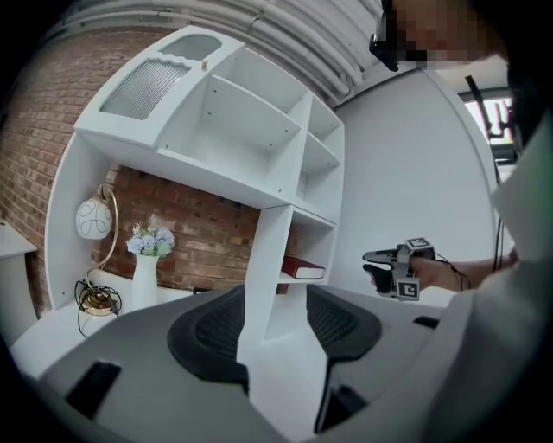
The spot at 180,317 appears at a camera distance of 1.6 in.
The spot at 239,186 lies at roughly 14.6 in from the camera.
Between the spot at 264,273 and the spot at 314,147, the one that comes first in depth is the spot at 264,273.
Between the spot at 359,173 and the spot at 201,263, the more distant from the lens is the spot at 359,173.
The scene depth at the spot at 270,187 is 21.9 in.
The straight-line distance between the spot at 239,186 and the spot at 201,263 is 16.7 in.
